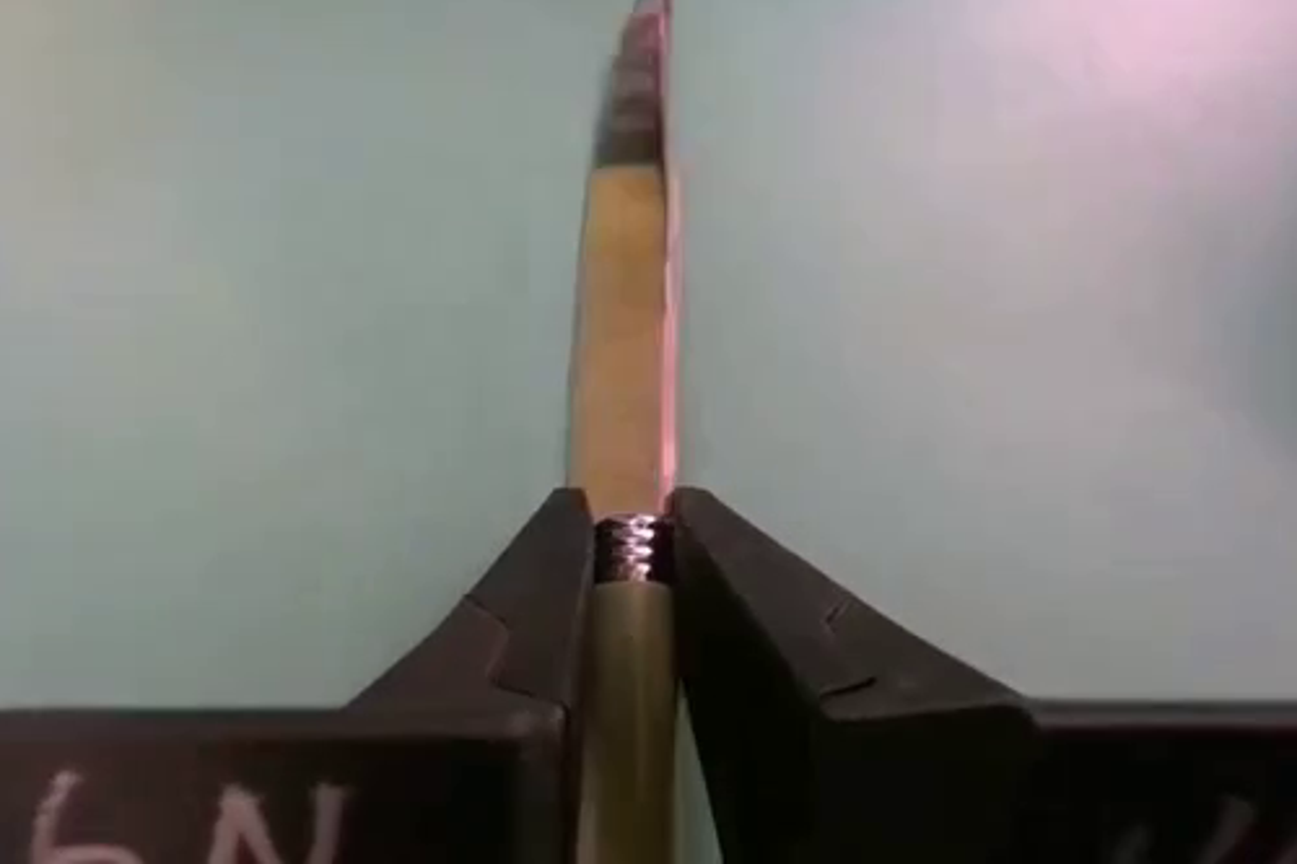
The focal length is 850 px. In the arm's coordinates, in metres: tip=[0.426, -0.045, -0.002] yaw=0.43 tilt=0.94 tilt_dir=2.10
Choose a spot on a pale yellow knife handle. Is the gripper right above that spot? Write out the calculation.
Pale yellow knife handle: pixel (626, 828)
Where the gripper would land: (643, 542)
Gap right in the picture ≈ -0.002 m
Gap up in the picture ≈ -0.034 m
Picture right, in the arm's axes = (cos(yaw), sin(yaw)) = (cos(0.43), sin(0.43)) = (0.909, 0.417)
Picture up, in the arm's axes = (-sin(yaw), cos(yaw)) = (-0.417, 0.909)
Move = gap right × picture right + gap up × picture up = -0.002 × (0.909, 0.417) + (-0.034) × (-0.417, 0.909) = (0.012, -0.032) m
Target = tip + move = (0.426, -0.045) + (0.012, -0.032) = (0.438, -0.077) m
Length of the move = √(0.012² + (-0.032)²) = 0.034 m
Lined up (within 0.02 m)? 0.034 ≥ 0.02, so no
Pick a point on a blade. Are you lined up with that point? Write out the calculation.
Blade: pixel (626, 294)
Where the gripper would land: (643, 542)
Gap right in the picture ≈ -0.001 m
Gap up in the picture ≈ 0.039 m
Picture right, in the arm's axes = (cos(yaw), sin(yaw)) = (cos(0.43), sin(0.43)) = (0.909, 0.417)
Picture up, in the arm's axes = (-sin(yaw), cos(yaw)) = (-0.417, 0.909)
Move = gap right × picture right + gap up × picture up = -0.001 × (0.909, 0.417) + 0.039 × (-0.417, 0.909) = (-0.017, 0.035) m
Target = tip + move = (0.426, -0.045) + (-0.017, 0.035) = (0.409, -0.010) m
Length of the move = √((-0.017)² + 0.035²) = 0.039 m
Lined up (within 0.02 m)? 0.039 ≥ 0.02, so no
